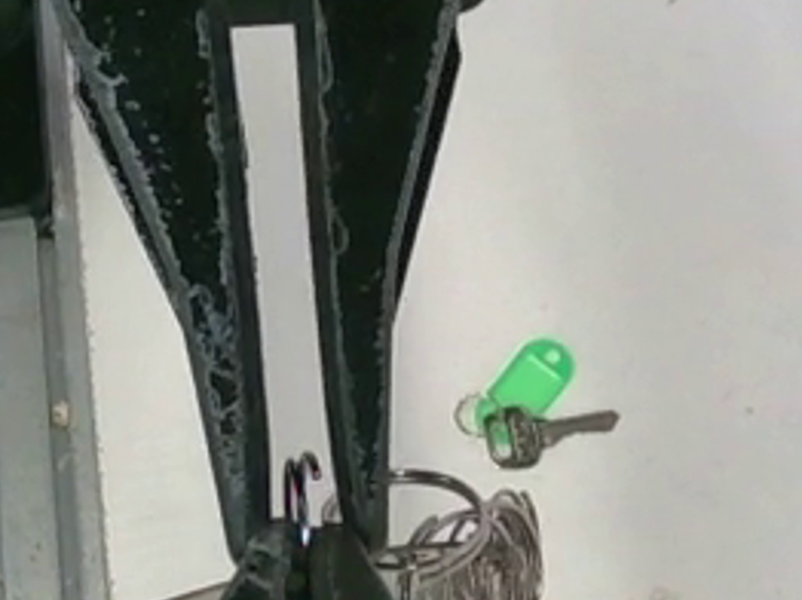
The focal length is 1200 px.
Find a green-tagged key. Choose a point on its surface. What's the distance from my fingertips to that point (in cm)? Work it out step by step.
Where the fingertips would meet: pixel (311, 544), depth ≈ 14.9 cm
Green-tagged key: pixel (534, 381), depth ≈ 46.5 cm
Forward = object depth - fingertip depth = 46.5 - 14.9 = 31.6 cm
Right of the fingertips ≈ 8.4 cm
Down from the fingertips ≈ -2.6 cm
Straight-line distance = √(forward² + right² + down²) = √(31.6² + 8.4² + (-2.6)²) = 32.8 cm
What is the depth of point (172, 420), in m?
0.470
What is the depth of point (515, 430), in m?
0.458
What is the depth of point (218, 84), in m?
0.125
